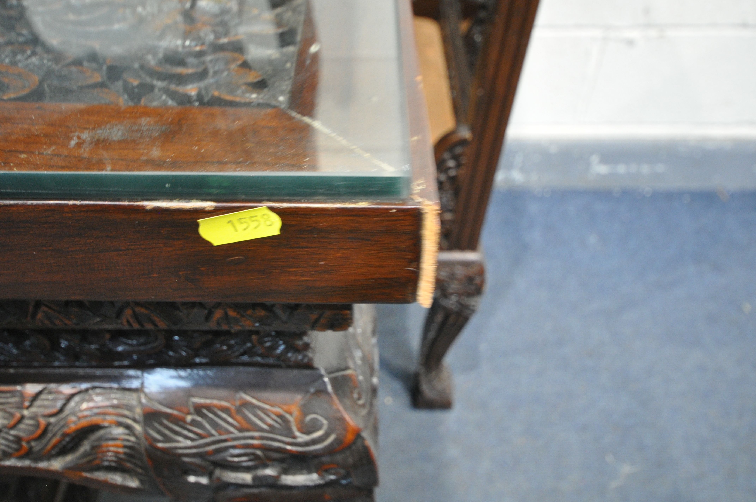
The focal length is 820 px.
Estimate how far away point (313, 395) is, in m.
0.49
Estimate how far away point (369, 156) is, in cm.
36.9
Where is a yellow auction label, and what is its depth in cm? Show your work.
Location: (240, 226)
Endpoints: (200, 231), (280, 221)
Size in the image = sqrt((280 - 200)^2 + (231 - 221)^2) = 81 px
Real size ≈ 3.7 cm
Distance = focal length * real size / size in the image = 820 * 3.7 / 81 = 37.5 cm
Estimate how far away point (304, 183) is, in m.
0.36
